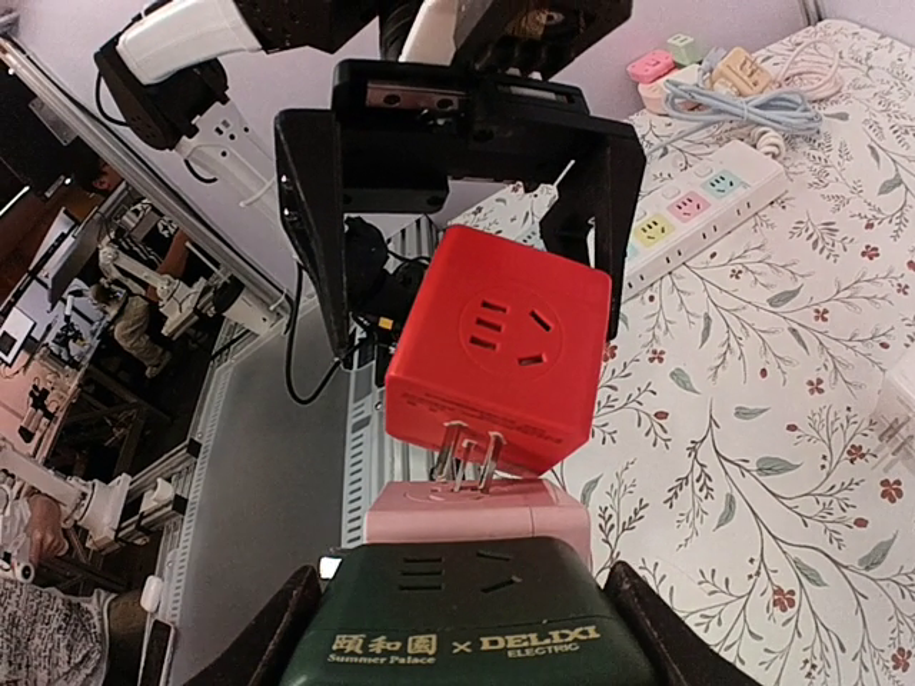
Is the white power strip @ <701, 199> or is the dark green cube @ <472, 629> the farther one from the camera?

white power strip

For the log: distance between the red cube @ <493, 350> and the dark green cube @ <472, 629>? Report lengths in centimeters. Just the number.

8.0

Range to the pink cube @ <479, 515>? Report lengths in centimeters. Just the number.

11.6

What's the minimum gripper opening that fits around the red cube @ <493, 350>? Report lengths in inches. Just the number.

2.3

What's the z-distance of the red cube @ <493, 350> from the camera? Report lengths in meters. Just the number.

0.134

